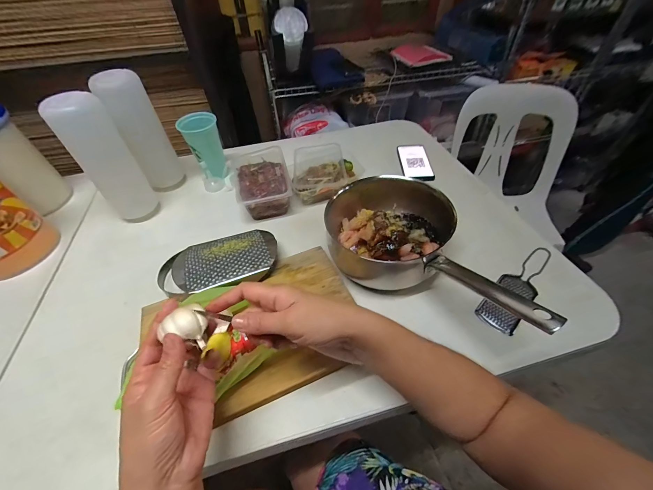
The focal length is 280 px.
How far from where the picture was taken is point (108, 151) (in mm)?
526

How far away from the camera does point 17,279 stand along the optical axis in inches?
20.26

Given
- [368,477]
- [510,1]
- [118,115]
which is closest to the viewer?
[368,477]

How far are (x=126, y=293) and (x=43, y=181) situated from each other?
397 millimetres

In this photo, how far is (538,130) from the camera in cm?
134.3

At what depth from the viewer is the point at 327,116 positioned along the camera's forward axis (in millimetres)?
1032

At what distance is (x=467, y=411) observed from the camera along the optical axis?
0.958 ft

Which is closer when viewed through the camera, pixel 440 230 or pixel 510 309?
pixel 510 309

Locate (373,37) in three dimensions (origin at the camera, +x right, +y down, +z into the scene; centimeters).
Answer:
(20.7, -91.7, 122.9)

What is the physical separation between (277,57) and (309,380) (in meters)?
0.907

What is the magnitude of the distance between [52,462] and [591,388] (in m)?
1.468

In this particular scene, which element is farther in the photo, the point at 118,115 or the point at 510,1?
the point at 510,1

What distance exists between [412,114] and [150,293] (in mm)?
1096

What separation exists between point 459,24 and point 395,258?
4.002ft

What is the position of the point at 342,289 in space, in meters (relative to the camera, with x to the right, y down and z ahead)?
(0.025, 0.073, 0.452)

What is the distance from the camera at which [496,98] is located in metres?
1.028

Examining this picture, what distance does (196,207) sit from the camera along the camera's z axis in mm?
652

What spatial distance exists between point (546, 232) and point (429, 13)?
1040 mm

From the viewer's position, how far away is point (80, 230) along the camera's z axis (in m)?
0.593

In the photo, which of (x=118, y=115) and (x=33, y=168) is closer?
(x=118, y=115)

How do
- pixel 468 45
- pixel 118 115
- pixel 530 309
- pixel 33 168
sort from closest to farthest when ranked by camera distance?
pixel 530 309, pixel 118 115, pixel 33 168, pixel 468 45

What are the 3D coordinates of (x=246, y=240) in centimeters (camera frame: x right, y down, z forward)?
(-15.0, -0.8, 52.0)

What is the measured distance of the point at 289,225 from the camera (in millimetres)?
607
